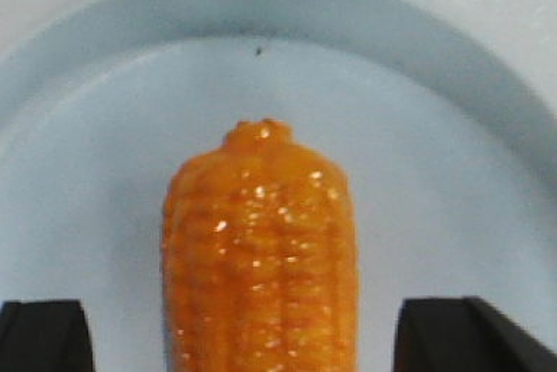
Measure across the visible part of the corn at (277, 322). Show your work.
Actual span ≈ 4.2 cm
Opposite edges: (167, 322), (356, 322)
Span in the image = 356 - 167 = 189 px
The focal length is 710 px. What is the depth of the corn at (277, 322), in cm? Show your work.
Distance from the camera = focal length · actual span / span in the image = 710 · 4.2 / 189 = 15.8 cm
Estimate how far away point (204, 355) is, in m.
0.152
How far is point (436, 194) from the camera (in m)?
0.186
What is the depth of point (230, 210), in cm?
15.1
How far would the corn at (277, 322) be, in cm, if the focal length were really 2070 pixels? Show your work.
Distance from the camera = focal length · actual span / span in the image = 2070 · 4.2 / 189 = 46.0 cm
